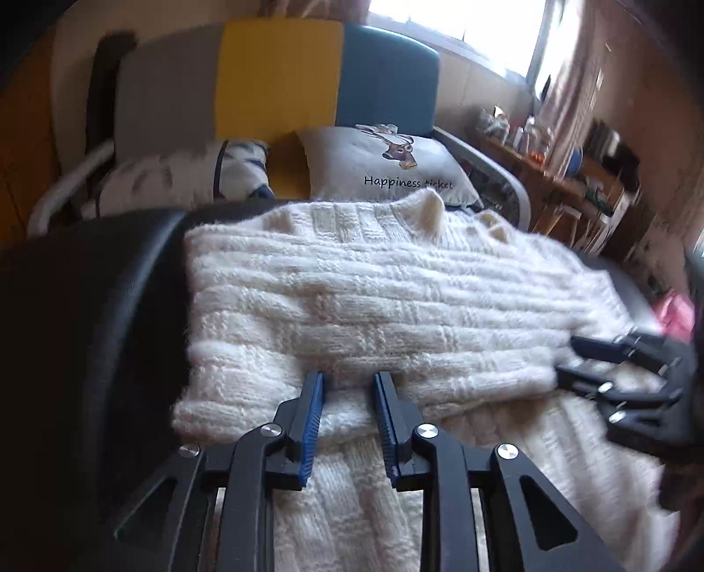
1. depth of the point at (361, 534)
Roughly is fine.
8 cm.
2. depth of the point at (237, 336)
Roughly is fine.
11 cm.
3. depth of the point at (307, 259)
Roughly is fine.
15 cm.
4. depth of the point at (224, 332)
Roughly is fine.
11 cm.
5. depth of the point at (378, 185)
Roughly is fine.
64 cm.
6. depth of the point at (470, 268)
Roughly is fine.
18 cm.
